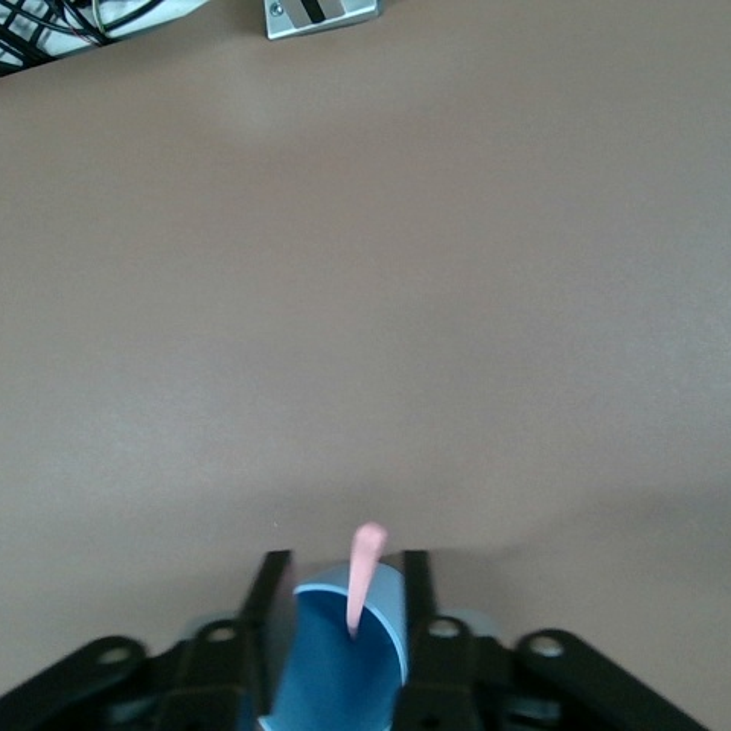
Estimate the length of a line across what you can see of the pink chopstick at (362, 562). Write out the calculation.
Actual size ≈ 4.3 cm
Edges: (346, 617), (374, 523)
Size in pixels = sqrt((374 - 346)^2 + (617 - 523)^2) = 98 px
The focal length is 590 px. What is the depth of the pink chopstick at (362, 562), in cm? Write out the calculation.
Depth = focal length * actual size / size in pixels = 590 * 4.3 / 98 = 25.9 cm
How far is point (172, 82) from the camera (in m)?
0.438
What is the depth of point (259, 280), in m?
0.409
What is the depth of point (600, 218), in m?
0.362
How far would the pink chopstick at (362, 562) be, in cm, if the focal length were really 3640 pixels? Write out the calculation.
Depth = focal length * actual size / size in pixels = 3640 * 4.3 / 98 = 159.7 cm
